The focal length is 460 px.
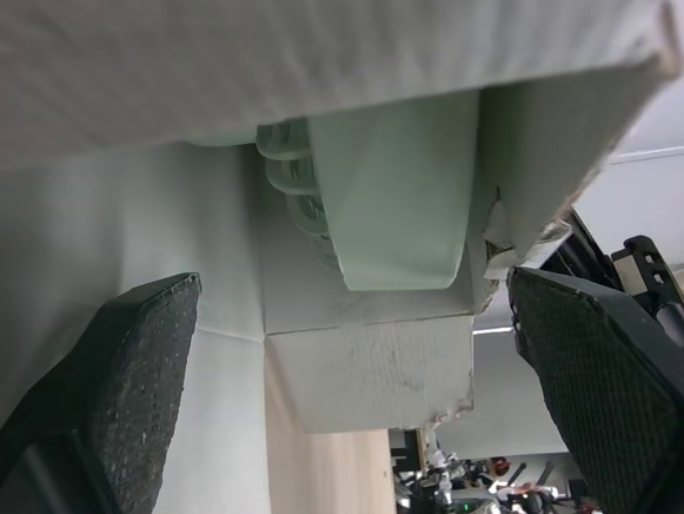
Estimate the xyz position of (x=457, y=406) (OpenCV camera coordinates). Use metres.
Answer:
(0.051, 0.066, 0.206)

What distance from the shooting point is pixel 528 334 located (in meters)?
0.099

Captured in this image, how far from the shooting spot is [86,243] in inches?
3.70

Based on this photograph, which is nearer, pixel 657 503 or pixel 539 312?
pixel 657 503

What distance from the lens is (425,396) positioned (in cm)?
20.3

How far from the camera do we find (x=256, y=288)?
193 mm

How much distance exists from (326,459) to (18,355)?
0.859ft

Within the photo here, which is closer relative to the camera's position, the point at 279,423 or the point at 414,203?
the point at 414,203

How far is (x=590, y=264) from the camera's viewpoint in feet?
0.607

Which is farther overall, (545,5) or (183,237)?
(183,237)

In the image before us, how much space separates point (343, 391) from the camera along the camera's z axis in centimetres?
20.4

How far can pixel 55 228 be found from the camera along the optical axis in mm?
86

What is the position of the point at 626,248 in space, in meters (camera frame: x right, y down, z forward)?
(0.121, -0.004, 0.197)

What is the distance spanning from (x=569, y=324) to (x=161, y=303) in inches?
2.80

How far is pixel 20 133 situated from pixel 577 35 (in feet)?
0.211

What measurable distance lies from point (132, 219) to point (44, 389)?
0.058m

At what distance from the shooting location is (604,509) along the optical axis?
71 mm
